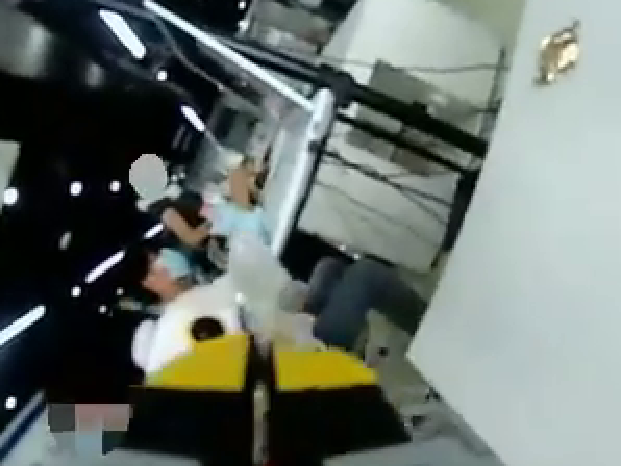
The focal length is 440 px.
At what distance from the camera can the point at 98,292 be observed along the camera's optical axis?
17.287ft

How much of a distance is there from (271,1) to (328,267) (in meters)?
4.28

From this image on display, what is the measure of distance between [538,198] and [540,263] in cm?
6.2

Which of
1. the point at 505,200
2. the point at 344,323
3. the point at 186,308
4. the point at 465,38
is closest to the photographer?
the point at 186,308

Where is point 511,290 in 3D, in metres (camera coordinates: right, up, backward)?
(0.167, -0.054, -0.337)

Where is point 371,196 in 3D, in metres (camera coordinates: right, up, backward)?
(0.265, 0.153, -1.873)

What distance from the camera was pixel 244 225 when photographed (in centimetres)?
76.0

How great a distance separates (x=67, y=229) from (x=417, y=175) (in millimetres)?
3888

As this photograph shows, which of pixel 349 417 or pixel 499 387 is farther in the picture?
pixel 499 387

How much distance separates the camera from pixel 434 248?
6.293 ft

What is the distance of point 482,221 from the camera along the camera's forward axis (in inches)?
16.47

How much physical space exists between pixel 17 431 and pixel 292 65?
524.4 centimetres

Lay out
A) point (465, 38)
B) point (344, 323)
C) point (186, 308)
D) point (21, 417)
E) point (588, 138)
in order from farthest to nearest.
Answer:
point (21, 417)
point (465, 38)
point (344, 323)
point (588, 138)
point (186, 308)

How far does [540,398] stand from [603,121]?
210 mm

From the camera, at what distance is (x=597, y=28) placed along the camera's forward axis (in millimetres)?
303

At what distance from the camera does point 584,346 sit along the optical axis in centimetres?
23.8

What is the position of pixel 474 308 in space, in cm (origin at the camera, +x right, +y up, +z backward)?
(14.9, -7.4, -37.8)

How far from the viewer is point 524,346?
296mm

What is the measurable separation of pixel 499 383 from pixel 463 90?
1.79 meters

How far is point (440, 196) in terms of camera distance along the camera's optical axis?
187.2 cm

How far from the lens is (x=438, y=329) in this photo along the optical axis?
0.42 meters

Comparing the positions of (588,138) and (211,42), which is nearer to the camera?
(588,138)

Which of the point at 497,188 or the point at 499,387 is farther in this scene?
the point at 497,188
